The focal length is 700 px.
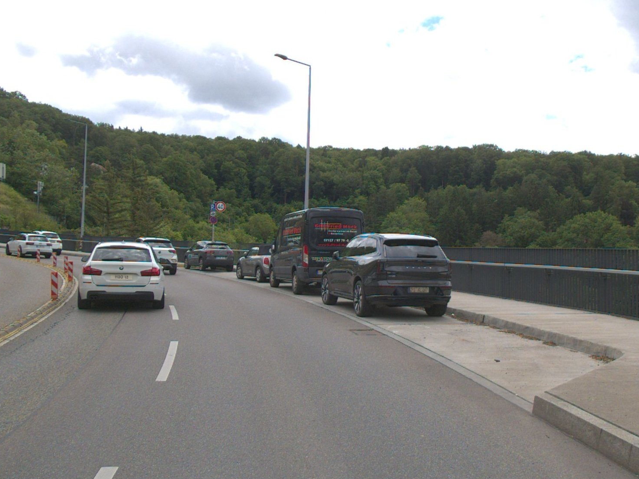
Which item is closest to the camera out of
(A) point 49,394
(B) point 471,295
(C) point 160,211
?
(A) point 49,394

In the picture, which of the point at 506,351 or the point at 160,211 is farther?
the point at 160,211

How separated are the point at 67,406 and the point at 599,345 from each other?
7371mm

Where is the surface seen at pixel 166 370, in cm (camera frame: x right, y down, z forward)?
(-185, 152, 845)

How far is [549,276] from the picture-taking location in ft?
55.3

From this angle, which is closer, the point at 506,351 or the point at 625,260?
the point at 506,351

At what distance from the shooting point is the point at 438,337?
461 inches

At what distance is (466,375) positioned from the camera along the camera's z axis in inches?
332

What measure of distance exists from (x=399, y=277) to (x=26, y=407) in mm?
8975

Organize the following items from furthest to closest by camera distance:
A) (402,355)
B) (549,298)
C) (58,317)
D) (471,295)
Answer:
(471,295) > (549,298) > (58,317) > (402,355)

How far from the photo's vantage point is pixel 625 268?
556 inches

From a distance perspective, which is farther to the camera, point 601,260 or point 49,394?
point 601,260

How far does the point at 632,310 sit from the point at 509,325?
271cm

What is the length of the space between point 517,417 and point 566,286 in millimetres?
10450

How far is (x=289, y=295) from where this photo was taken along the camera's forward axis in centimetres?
2060

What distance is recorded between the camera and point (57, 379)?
7.88 m

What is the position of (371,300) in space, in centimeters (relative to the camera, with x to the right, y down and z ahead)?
(109, 123, 1470)

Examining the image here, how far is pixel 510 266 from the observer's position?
61.1ft

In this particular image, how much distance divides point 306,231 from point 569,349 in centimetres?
1091

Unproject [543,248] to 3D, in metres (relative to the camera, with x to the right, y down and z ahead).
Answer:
(5.50, 0.21, 17.16)

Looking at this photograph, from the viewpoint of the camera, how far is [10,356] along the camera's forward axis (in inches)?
373

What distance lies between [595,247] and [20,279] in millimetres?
19917

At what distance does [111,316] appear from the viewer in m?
14.2
